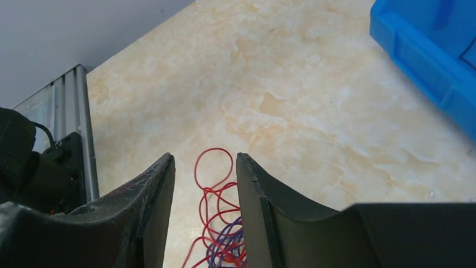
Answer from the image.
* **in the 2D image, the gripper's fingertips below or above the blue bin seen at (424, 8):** below
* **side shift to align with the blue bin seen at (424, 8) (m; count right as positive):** +0.21
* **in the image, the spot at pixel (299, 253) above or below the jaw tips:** below
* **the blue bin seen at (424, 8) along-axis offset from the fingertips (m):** 0.17
